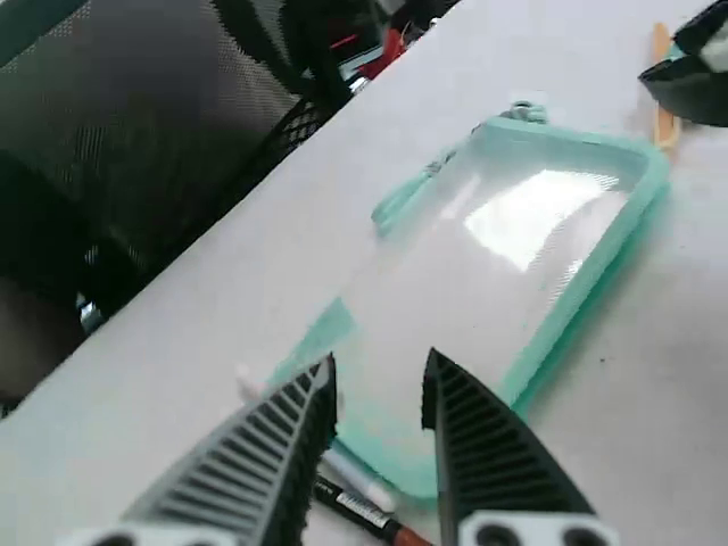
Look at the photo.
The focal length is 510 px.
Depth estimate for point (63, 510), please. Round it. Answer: 35 cm
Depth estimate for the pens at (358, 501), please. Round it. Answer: 24 cm
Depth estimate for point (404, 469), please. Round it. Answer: 24 cm
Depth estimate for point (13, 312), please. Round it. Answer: 103 cm
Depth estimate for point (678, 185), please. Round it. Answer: 26 cm
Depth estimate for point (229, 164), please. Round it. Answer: 67 cm
